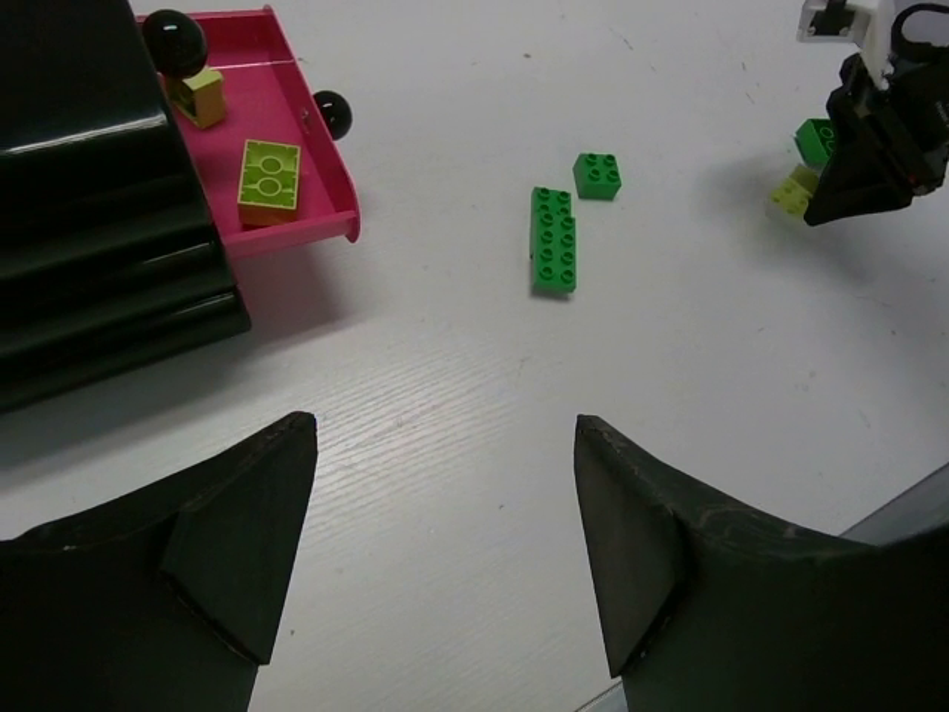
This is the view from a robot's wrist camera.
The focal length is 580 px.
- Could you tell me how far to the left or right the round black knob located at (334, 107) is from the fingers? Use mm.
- Left 77mm.
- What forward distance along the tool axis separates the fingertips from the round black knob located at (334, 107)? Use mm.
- Approx. 267mm.
